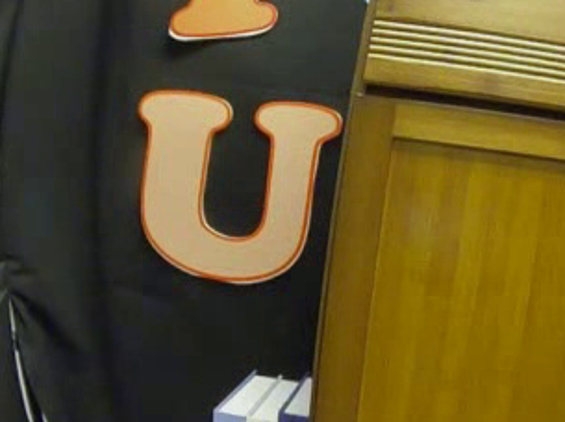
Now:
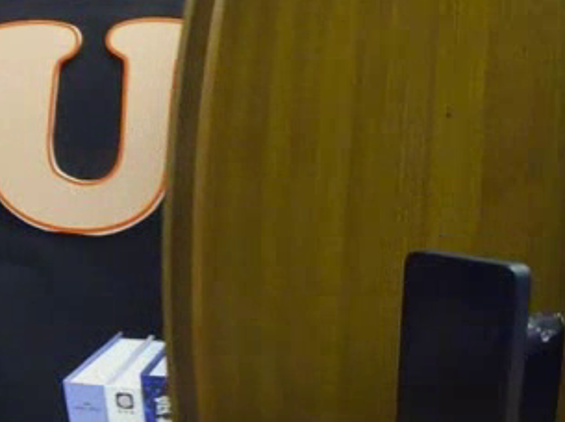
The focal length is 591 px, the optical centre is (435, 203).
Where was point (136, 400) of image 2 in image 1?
out of view
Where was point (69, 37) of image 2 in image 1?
[221, 111]
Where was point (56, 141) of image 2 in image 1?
[206, 200]
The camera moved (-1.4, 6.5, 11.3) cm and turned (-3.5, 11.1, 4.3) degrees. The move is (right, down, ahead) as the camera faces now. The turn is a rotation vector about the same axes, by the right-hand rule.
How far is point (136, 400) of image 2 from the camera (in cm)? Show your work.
Match in image 1: out of view, so can't triangulate
Depth by eye ≈ 40.1 cm
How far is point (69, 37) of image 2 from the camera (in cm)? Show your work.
Match in image 1: (221, 111)
Lens distortion: too large to triangulate
Depth by eye ≈ 62.7 cm
